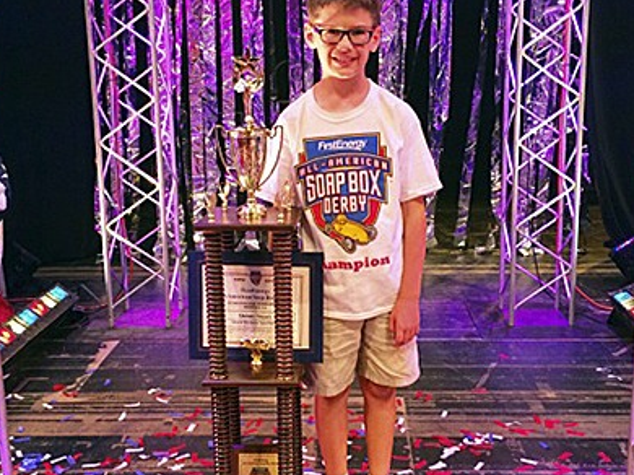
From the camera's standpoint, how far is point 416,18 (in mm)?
5315

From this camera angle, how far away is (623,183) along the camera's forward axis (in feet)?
17.5

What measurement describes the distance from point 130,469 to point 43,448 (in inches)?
14.9

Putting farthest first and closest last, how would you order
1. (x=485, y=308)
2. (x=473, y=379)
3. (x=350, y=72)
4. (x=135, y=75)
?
(x=135, y=75)
(x=485, y=308)
(x=473, y=379)
(x=350, y=72)

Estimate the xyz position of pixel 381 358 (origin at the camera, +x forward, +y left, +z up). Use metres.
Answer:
(2.26, -0.17, -0.33)

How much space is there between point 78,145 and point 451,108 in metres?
2.41

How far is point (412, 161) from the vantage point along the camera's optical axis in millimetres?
2183

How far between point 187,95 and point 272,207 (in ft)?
10.9

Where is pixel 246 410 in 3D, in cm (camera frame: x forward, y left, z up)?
(332, 28, -68)

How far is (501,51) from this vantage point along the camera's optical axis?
16.4 feet

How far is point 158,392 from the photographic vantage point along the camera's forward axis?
3.44 meters

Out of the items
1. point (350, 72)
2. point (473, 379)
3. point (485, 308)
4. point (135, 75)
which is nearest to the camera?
point (350, 72)

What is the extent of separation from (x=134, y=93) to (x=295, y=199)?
11.6 feet

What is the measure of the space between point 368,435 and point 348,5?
3.84 ft

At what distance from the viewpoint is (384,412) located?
2350 millimetres

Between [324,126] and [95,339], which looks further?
[95,339]

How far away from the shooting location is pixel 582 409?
3.19 m

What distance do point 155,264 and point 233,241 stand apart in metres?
3.42

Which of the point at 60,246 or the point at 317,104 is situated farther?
the point at 60,246

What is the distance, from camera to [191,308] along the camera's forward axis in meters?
2.07

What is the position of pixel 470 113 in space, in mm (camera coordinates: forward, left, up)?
(5444, -994, 804)

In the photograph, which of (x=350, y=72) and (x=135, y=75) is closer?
(x=350, y=72)

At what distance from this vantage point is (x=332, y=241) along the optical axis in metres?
2.15
